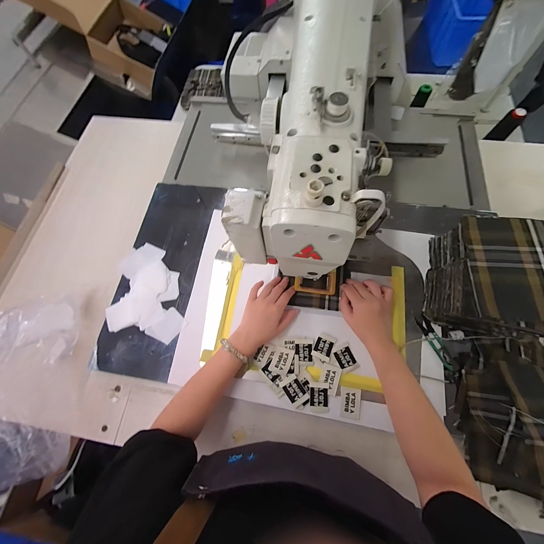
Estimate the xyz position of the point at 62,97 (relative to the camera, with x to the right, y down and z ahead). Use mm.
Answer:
(-937, -780, 1024)

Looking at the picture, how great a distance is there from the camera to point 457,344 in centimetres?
43.6

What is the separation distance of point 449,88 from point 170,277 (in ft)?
3.343

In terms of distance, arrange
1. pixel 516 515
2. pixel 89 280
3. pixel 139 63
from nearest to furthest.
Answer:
pixel 516 515 < pixel 89 280 < pixel 139 63

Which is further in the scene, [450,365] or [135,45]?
[135,45]

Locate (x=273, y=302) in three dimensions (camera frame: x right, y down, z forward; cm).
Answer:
(0.3, 5.7, 42.6)

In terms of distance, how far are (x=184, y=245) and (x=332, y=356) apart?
40.2cm

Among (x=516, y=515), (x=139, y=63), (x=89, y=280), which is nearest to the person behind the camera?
(x=516, y=515)

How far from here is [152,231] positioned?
0.553 m

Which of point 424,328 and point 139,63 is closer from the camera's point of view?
point 424,328

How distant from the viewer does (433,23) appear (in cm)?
125.6

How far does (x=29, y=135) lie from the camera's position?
2.861ft

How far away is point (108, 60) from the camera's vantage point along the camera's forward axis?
1.004 m

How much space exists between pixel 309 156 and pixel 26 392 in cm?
58.9

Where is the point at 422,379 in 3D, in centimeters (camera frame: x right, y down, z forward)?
(27.5, 19.6, 41.7)

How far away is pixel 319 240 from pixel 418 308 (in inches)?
12.59

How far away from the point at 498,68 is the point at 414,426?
971 mm

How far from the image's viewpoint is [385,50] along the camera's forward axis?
56.5 cm

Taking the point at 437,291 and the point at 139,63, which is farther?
the point at 139,63

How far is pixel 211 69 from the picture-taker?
3.001 ft

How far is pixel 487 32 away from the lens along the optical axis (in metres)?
0.611

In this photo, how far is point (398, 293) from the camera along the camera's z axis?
464 mm

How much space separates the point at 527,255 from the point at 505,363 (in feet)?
0.617
